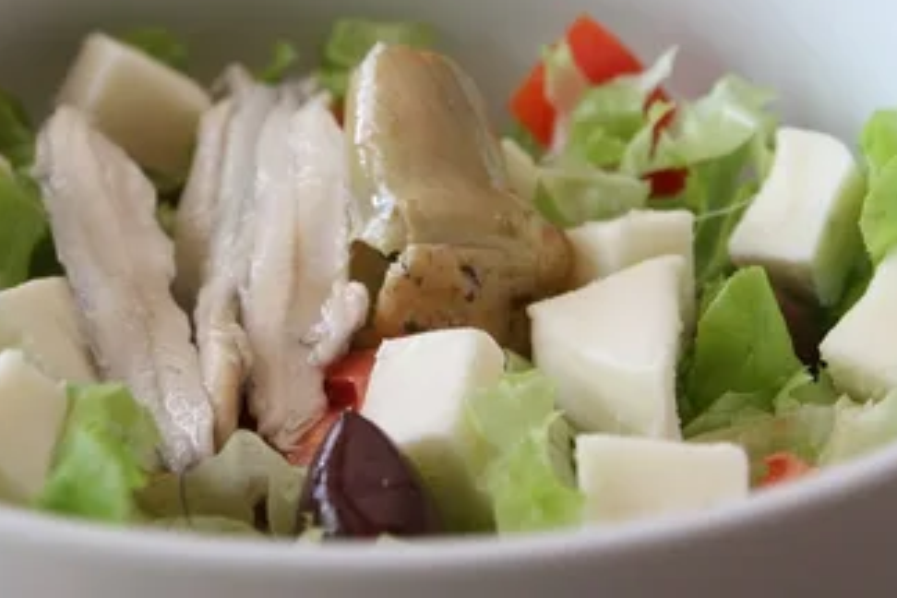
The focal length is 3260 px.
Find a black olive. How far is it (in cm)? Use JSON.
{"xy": [366, 485], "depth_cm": 37.6}
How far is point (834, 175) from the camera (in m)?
0.46
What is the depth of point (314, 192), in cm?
46.4
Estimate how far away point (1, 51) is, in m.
0.51
